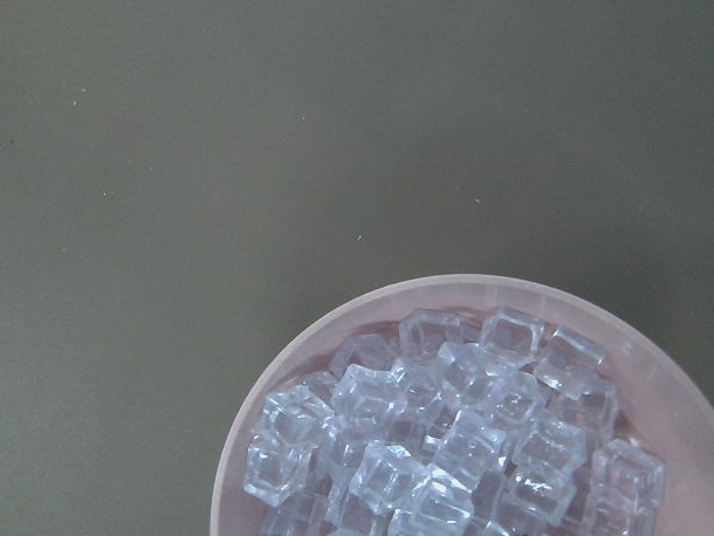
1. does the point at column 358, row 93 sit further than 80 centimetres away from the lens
No.
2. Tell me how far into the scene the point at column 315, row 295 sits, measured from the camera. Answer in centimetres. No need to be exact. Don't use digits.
Thirty-one centimetres.
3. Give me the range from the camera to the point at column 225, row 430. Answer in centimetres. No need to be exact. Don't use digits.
Thirty-two centimetres.
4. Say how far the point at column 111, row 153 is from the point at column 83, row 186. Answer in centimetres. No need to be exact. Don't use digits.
Three centimetres.
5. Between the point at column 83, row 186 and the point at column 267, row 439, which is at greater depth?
The point at column 83, row 186.
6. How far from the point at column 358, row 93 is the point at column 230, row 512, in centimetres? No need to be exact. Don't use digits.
Twenty-three centimetres.
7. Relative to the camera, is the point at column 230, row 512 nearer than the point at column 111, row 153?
Yes.
